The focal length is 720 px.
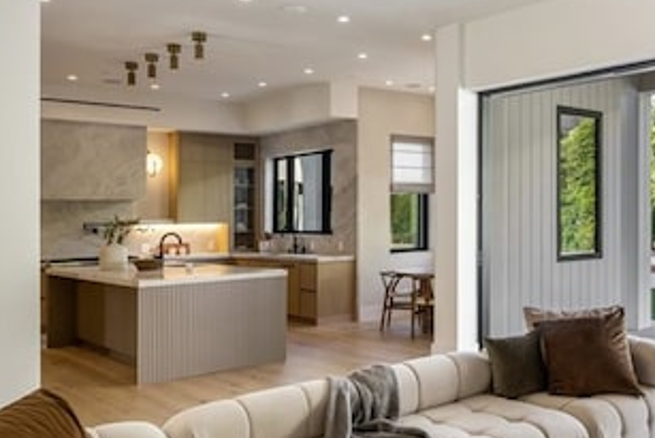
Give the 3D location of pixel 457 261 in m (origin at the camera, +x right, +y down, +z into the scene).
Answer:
(1.17, 0.38, 6.36)

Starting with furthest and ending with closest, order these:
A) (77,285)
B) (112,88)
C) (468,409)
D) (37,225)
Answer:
(112,88)
(77,285)
(37,225)
(468,409)

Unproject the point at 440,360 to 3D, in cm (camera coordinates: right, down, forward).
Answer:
(60, 74, 373)

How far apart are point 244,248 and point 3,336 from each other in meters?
7.30

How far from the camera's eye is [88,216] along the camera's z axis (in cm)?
1010

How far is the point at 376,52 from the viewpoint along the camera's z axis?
7678 millimetres

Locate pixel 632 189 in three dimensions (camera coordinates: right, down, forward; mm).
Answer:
(3027, -296, 6951)

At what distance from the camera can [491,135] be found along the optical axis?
6.56m

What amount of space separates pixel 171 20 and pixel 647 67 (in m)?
4.00

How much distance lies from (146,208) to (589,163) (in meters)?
6.54

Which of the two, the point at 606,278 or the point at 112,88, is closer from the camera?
the point at 606,278

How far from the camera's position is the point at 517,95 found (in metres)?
6.47

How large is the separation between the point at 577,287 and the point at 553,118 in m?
1.67

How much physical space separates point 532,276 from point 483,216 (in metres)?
0.83

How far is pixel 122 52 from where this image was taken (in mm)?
7834

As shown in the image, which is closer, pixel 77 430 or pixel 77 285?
pixel 77 430

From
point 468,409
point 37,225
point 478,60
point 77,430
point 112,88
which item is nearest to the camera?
point 77,430

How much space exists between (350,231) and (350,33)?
322 cm

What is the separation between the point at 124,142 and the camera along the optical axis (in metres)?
9.92

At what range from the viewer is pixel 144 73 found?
9018mm

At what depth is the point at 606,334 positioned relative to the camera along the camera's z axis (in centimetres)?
376

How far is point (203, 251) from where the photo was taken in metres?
11.2

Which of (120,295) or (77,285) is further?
(77,285)
